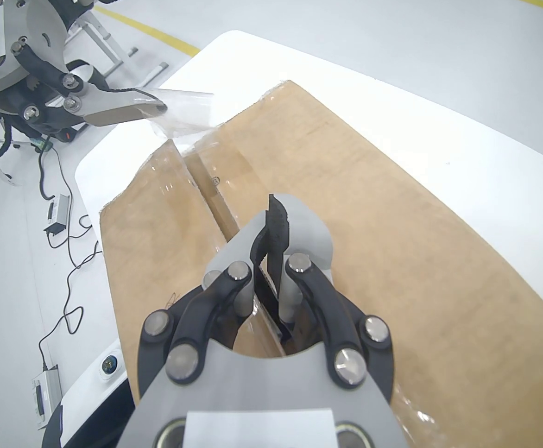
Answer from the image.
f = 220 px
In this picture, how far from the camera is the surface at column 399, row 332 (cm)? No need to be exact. 12 centimeters.
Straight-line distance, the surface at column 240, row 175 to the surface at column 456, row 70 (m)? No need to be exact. 1.43 meters.
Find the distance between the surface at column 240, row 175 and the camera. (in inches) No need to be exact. 7 inches.
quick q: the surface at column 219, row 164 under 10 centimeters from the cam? Nope.
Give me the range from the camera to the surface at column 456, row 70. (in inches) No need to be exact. 39 inches.
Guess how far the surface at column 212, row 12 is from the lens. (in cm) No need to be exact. 184 centimeters.
